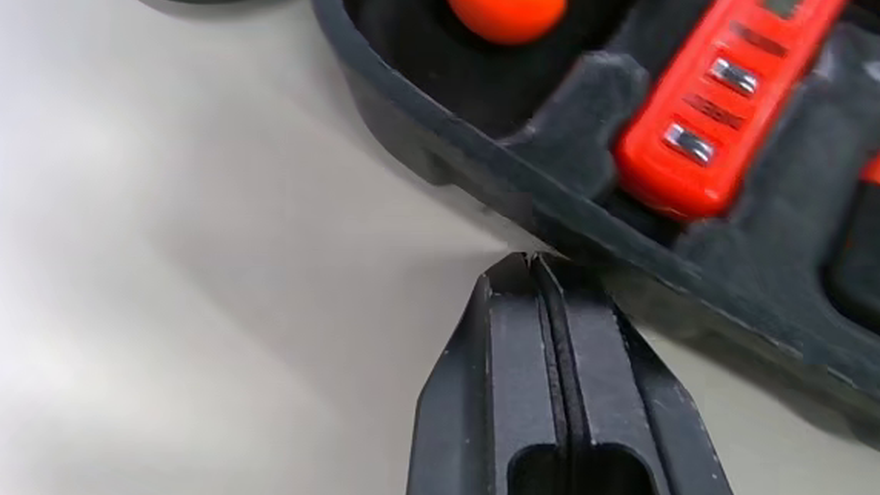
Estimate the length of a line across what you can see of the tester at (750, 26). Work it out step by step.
Actual span ≈ 1.7 cm
Edge pixels: (712, 4), (810, 60)
Apparent span = sqrt((810 - 712)^2 + (60 - 4)^2) = 113 px
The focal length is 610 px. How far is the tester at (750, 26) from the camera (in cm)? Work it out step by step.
Distance = focal length * actual span / apparent span = 610 * 1.7 / 113 = 9.2 cm
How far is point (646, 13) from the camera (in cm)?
10.8
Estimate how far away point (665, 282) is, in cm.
7.4
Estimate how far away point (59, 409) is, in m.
0.090
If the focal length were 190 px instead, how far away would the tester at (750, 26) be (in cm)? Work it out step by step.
Distance = focal length * actual span / apparent span = 190 * 1.7 / 113 = 2.9 cm
